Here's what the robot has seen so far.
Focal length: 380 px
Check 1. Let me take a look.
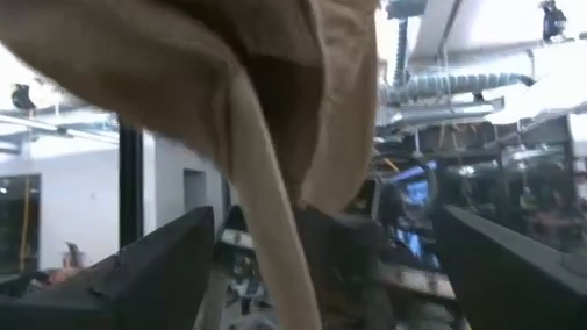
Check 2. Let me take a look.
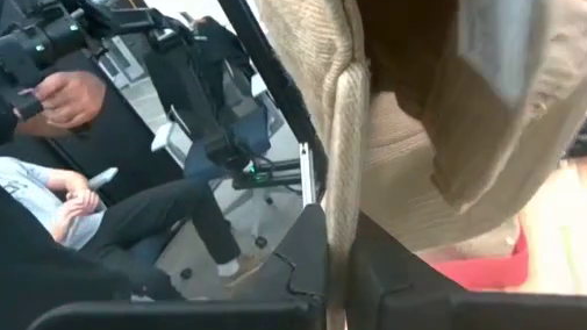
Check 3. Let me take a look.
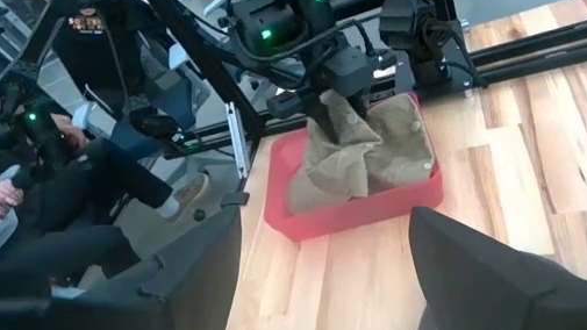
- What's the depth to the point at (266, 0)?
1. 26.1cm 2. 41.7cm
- 2
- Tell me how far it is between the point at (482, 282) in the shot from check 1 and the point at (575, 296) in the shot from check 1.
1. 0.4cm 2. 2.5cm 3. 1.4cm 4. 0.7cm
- 2
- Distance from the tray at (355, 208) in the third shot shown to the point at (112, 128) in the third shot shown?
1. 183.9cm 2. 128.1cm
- 1
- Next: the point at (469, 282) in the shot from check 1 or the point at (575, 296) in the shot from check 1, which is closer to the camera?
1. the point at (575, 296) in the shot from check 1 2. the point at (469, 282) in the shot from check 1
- 1
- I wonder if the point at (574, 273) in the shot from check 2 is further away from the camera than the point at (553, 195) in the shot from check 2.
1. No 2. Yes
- 1
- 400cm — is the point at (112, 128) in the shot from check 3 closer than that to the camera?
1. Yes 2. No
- 1
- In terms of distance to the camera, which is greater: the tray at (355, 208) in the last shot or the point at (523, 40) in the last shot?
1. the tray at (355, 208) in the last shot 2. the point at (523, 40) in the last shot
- 2
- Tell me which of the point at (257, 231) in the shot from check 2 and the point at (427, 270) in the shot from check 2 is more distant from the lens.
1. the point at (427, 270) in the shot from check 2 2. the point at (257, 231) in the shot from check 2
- 2
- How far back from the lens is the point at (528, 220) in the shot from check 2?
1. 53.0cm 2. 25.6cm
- 1
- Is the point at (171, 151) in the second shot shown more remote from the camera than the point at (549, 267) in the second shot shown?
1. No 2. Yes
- 2
